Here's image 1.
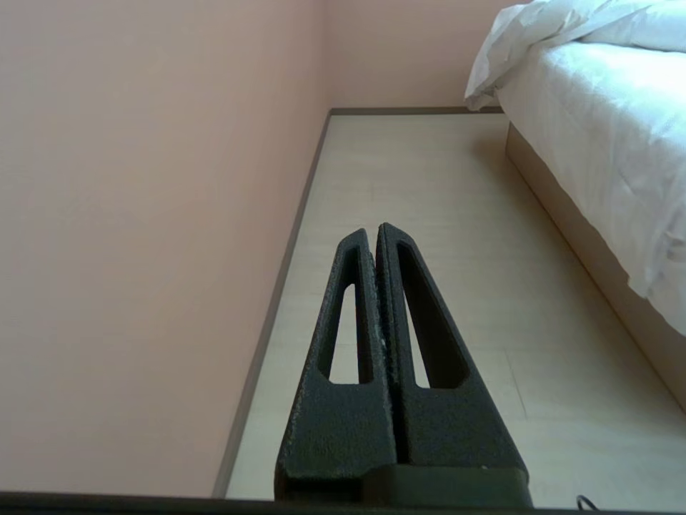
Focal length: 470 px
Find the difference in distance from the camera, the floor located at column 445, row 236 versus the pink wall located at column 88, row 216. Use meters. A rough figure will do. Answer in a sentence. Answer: The floor located at column 445, row 236 sits 1.1 m further back.
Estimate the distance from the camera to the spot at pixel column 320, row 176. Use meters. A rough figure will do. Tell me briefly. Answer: 2.0 m, roughly.
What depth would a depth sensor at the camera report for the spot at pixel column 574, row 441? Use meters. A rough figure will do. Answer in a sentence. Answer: The camera is 0.9 m from the spot at pixel column 574, row 441.
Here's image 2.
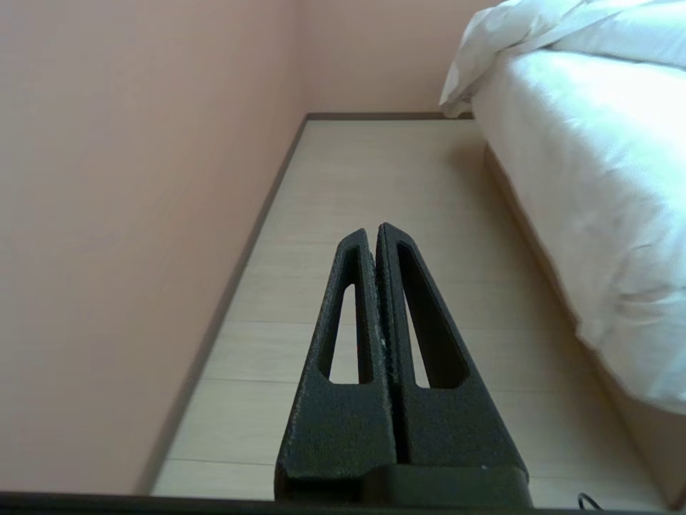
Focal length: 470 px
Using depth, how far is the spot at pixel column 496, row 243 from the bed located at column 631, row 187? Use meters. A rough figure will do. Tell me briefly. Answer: That's roughly 0.9 m.
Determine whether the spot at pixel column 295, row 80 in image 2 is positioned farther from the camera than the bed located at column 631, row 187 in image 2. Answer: yes
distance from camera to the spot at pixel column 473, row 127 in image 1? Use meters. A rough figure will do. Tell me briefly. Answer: I'd estimate 2.5 m.
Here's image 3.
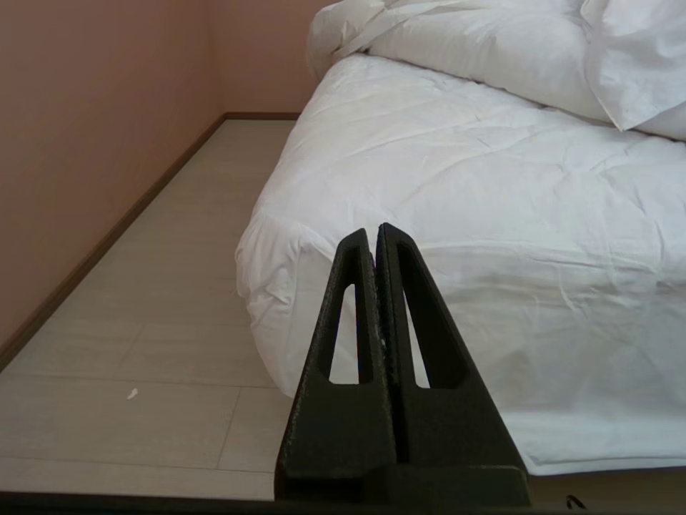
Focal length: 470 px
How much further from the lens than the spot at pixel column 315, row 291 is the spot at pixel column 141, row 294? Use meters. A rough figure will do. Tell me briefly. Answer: It's 0.8 m deeper.
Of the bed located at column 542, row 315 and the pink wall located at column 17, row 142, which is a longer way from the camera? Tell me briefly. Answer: The pink wall is deeper.
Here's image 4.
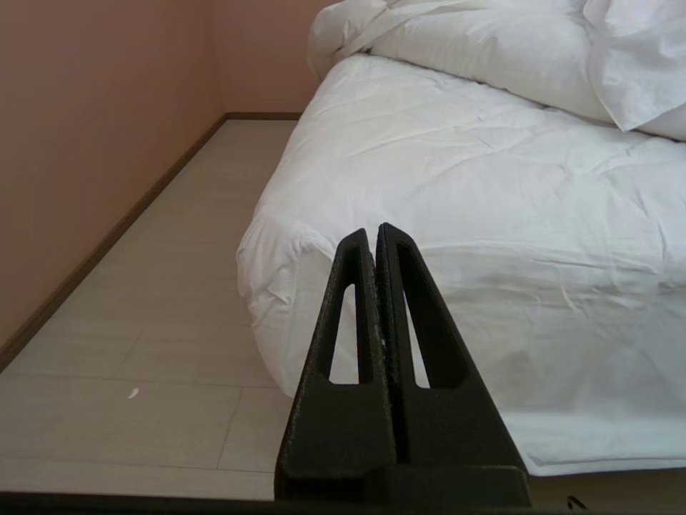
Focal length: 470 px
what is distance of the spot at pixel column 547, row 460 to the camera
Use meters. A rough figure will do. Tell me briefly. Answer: I'd say 0.5 m.
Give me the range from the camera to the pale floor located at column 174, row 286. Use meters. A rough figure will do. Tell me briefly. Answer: Somewhere near 1.3 m.
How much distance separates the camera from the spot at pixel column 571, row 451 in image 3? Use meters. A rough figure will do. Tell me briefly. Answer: 0.5 m or so.
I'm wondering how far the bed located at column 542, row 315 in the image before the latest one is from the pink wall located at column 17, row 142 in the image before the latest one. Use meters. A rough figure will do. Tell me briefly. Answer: Close to 1.2 m.
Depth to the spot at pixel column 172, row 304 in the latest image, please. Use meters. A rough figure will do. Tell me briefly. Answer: Approximately 1.2 m.
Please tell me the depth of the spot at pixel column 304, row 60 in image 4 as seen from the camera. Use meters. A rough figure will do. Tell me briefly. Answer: 2.5 m from the camera.
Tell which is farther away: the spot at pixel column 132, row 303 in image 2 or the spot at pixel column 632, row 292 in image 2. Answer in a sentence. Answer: I'd go with the spot at pixel column 132, row 303 in image 2.
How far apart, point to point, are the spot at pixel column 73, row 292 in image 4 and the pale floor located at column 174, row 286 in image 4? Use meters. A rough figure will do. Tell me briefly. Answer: It's about 0.3 m.
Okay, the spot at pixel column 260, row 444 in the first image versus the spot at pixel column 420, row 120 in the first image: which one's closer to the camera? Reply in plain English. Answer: The spot at pixel column 260, row 444 in the first image.
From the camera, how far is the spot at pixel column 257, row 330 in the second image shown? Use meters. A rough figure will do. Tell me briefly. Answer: Its depth is about 1.2 m.
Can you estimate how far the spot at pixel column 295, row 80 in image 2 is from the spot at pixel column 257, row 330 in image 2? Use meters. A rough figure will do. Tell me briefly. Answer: Roughly 1.5 m in a straight line.
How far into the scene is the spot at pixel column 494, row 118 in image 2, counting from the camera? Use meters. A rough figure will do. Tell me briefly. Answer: Maybe 1.3 m.
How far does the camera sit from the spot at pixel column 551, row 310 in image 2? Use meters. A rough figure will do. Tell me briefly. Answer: Roughly 1.2 m from the viewpoint.
